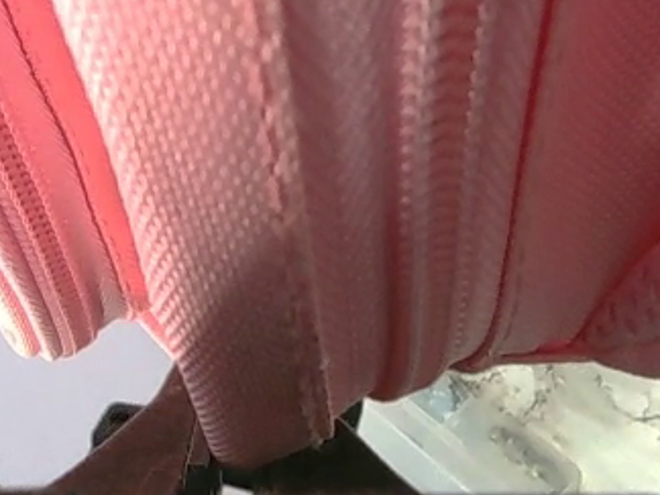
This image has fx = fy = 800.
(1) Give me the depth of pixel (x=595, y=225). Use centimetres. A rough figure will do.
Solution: 10
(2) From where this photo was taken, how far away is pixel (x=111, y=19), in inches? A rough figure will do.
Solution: 3
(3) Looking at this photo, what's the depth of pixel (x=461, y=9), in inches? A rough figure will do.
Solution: 3
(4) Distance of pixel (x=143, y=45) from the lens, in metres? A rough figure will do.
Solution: 0.07
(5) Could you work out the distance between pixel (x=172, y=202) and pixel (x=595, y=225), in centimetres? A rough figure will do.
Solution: 5
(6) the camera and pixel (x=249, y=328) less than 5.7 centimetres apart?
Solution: No
